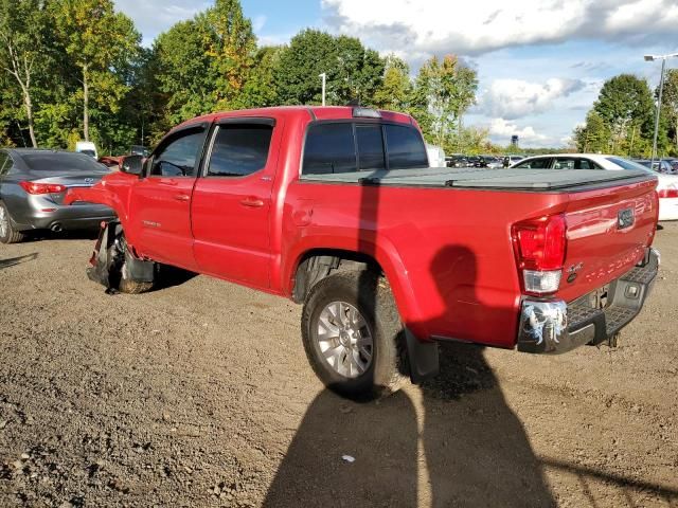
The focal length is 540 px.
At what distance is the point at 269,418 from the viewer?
11.2 feet

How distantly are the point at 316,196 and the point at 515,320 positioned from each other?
5.00ft

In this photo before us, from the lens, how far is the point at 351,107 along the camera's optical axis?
4.54 metres

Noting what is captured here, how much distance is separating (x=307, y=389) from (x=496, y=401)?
1.29m

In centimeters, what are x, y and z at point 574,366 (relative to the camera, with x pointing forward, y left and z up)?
(421, -183, -87)

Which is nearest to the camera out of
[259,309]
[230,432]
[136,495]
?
[136,495]

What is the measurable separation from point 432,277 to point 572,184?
85cm

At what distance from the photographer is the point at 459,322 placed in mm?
2906

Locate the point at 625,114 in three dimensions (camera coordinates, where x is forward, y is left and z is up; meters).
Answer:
(65.81, -34.67, 16.86)

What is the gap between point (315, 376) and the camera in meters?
4.05

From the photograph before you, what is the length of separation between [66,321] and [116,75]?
129 feet

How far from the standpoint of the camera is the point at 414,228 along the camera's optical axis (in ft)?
9.80

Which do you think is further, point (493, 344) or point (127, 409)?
point (127, 409)

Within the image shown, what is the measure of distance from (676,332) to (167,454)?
445cm

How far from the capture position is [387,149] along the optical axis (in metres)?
4.78

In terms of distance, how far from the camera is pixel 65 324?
16.6ft

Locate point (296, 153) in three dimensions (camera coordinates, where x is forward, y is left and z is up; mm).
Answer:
(3889, 307, 716)

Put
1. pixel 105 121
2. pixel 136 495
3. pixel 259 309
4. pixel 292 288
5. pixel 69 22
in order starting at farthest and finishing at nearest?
pixel 105 121, pixel 69 22, pixel 259 309, pixel 292 288, pixel 136 495

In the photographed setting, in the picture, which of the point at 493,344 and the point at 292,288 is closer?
the point at 493,344

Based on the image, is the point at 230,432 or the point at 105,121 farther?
the point at 105,121

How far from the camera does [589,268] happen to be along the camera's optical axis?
2.97m

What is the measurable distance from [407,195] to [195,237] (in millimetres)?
2307

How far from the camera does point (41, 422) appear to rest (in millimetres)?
3283
